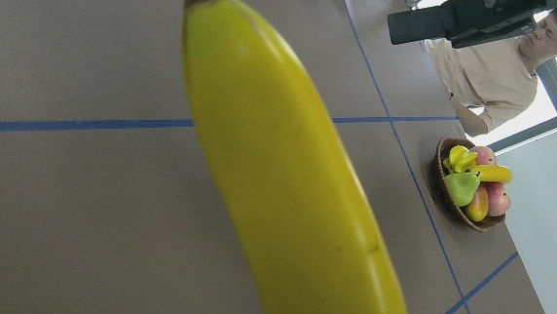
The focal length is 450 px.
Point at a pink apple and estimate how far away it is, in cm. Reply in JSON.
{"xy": [497, 192], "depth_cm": 107.1}
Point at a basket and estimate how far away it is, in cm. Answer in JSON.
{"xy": [446, 143], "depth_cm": 108.5}
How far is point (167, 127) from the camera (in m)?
0.558
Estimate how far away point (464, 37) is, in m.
0.324
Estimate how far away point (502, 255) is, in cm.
113.9
